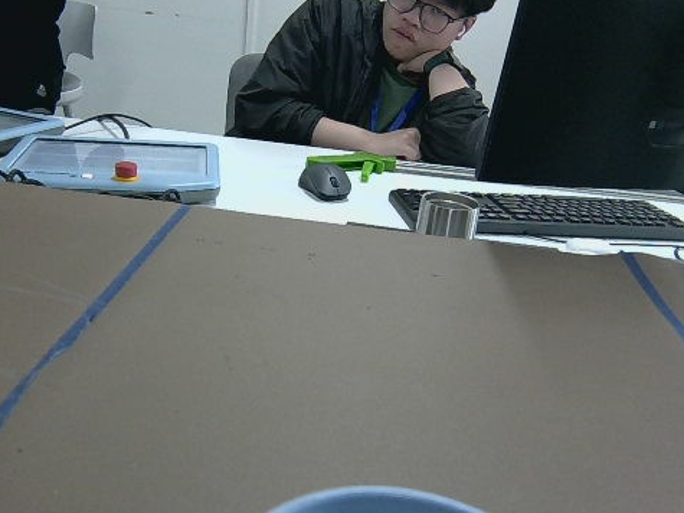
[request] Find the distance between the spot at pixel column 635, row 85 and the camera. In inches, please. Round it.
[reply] About 26 in.
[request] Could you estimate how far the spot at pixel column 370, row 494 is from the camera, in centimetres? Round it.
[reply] The spot at pixel column 370, row 494 sits about 15 cm away.
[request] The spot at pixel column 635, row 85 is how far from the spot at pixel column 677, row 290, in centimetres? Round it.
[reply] My estimate is 22 cm.
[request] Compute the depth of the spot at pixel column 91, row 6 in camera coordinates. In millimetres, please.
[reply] About 1742 mm.
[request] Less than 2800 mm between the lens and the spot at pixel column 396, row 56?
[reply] Yes.
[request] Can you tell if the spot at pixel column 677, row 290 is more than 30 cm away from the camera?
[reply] Yes.
